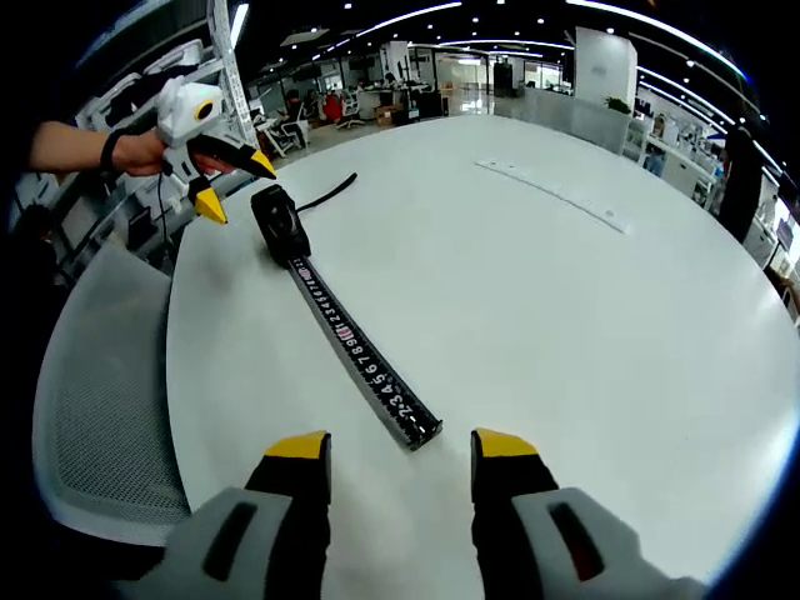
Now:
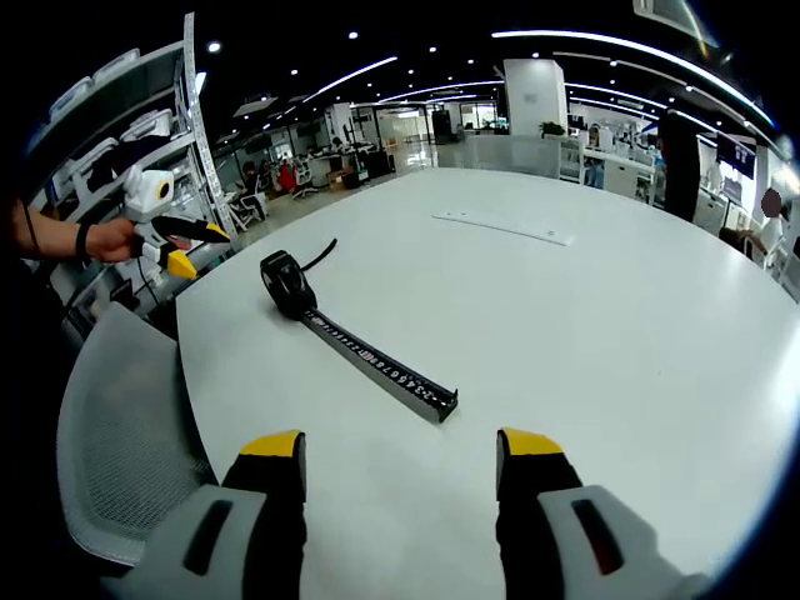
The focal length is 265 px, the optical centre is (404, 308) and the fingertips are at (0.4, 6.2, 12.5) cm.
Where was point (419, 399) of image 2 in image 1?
[391, 416]
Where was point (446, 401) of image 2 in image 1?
[426, 428]
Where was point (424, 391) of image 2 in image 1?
[401, 405]
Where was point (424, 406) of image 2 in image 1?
[396, 429]
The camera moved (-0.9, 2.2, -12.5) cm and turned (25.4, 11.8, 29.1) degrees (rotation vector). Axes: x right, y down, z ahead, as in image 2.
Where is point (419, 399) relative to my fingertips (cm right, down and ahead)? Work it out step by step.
Same point in image 1: (391, 416)
Lens distortion: small
Corrected for the turn = (391, 416) rotated by (-25.4, -11.8, -29.1) degrees = (435, 599)
Disparity in y = 599 − 399 = 200 px
Pixels from centre = 599 − 308 = 291 px
Depth = (focal length × move down − pixels from centre × move ahead) / disparity = (265 × 2.2 − 291 × (-12.5)) / 200 = (583 − (-3637.5)) / 200 = 4220.5 / 200 = 21.1 cm
Right of the camera ≈ 1.2 cm
Down from the camera ≈ 7.6 cm
Offset = (right, down, depth) − fingertips = (1.2, 7.6, 21.1) − (0.4, 6.2, 12.5) = (0.8, 1.4, 8.6) cm
Is that point where the fingertips would close? no
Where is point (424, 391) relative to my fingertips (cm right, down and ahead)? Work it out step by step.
Same point in image 1: (401, 405)
Lens distortion: small
Corrected for the turn = (401, 405) rotated by (-25.4, -11.8, -29.1) degrees = (438, 572)
Disparity in y = 572 − 391 = 181 px
Pixels from centre = 572 − 308 = 264 px
Depth = (focal length × move down − pixels from centre × move ahead) / disparity = (265 × 2.2 − 264 × (-12.5)) / 181 = (583 − (-3300)) / 181 = 3883 / 181 = 21.5 cm
Right of the camera ≈ 1.7 cm
Down from the camera ≈ 7.0 cm
Offset = (right, down, depth) − fingertips = (1.7, 7.0, 21.5) − (0.4, 6.2, 12.5) = (1.3, 0.8, 9.0) cm
Is that point where the fingertips would close? no
